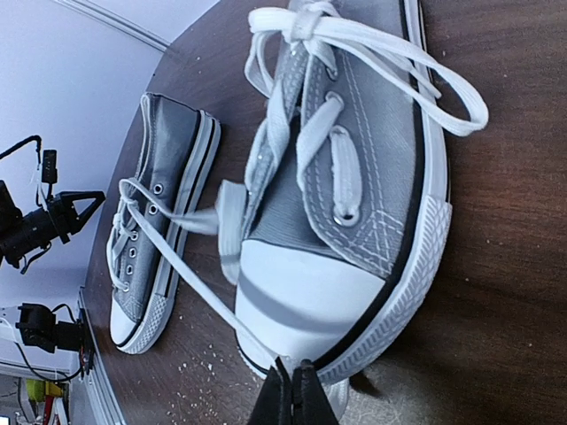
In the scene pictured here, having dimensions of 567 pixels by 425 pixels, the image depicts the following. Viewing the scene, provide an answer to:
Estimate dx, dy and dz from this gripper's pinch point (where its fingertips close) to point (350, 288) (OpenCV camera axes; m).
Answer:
(0.018, -0.030, 0.001)

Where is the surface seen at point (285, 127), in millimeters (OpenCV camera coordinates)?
(-1, -32, 113)

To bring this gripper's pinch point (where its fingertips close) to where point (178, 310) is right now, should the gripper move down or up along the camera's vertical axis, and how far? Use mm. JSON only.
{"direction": "down", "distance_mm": 33}

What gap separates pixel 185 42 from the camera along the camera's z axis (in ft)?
1.800

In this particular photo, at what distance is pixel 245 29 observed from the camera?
32.3 cm

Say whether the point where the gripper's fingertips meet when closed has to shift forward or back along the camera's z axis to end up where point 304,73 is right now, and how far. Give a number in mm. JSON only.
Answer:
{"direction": "forward", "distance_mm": 19}

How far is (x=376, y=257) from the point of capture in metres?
0.093

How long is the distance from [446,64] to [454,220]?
3.24 inches

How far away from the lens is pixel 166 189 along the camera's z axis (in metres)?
0.254

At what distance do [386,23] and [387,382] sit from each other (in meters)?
0.171

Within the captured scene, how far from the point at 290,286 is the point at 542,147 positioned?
0.113 m

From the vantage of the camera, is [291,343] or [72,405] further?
[72,405]

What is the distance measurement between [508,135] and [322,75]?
3.23 inches

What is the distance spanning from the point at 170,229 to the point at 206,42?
1.101 feet

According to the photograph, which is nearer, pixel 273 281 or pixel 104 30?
pixel 273 281

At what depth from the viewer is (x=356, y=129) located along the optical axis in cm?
10.6

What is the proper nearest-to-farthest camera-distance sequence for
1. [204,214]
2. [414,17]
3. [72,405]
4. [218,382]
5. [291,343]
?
[291,343]
[414,17]
[218,382]
[204,214]
[72,405]

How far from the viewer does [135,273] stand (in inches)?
9.32

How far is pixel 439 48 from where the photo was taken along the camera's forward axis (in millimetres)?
131

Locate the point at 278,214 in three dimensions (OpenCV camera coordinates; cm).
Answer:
(-0.3, 0.2, 11.2)

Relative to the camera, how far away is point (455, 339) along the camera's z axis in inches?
3.74

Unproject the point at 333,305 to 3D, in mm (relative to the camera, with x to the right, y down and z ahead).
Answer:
(15, 31, 94)

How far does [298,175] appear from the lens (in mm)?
104

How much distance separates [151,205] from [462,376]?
0.250m

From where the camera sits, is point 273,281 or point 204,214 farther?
point 204,214

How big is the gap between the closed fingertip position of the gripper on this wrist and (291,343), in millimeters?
10

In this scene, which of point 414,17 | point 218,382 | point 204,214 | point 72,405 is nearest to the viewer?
point 414,17
